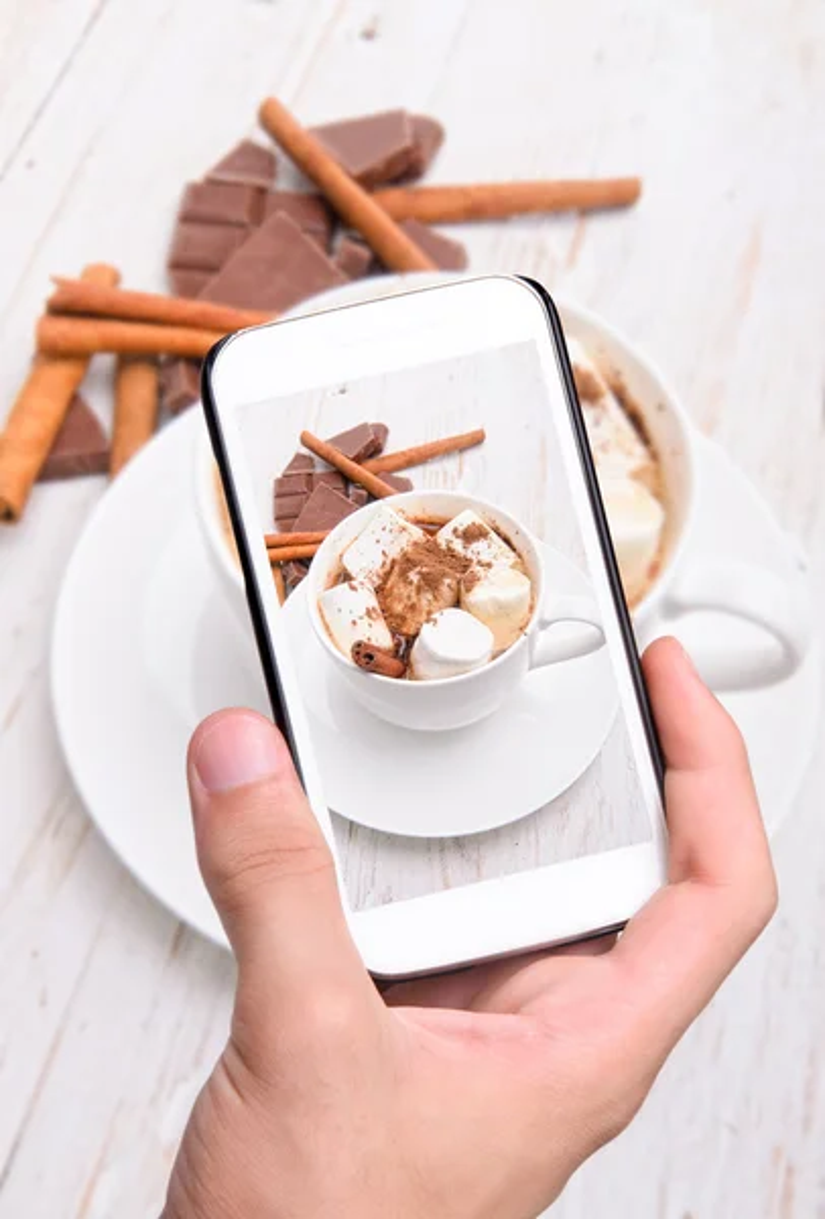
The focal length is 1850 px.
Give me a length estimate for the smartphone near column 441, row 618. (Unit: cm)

11.2 centimetres

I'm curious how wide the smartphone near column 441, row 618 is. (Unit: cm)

6.2 centimetres

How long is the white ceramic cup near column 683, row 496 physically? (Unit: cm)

12.4 centimetres

